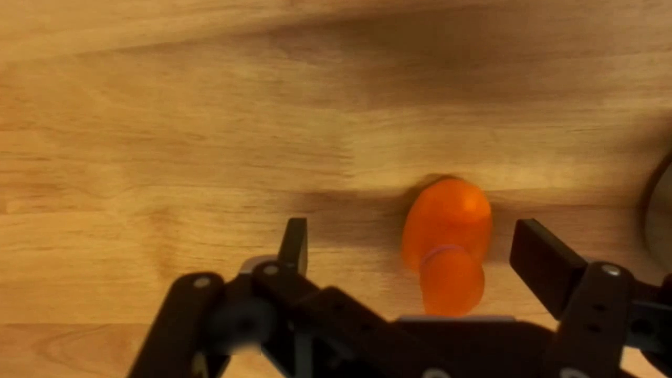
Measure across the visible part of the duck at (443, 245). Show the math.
Real size ≈ 3.5 cm
Edge pixels: (401, 240), (486, 252)
Apparent size = √((486 - 401)² + (252 - 240)²) = 86 px
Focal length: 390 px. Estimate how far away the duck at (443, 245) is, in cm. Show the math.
Distance from the camera = focal length × real size / apparent size = 390 × 3.5 / 86 = 15.9 cm
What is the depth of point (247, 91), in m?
0.169
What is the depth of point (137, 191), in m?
0.197
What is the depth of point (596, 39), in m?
0.145
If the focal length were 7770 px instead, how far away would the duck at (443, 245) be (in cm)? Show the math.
Distance from the camera = focal length × real size / apparent size = 7770 × 3.5 / 86 = 316.2 cm
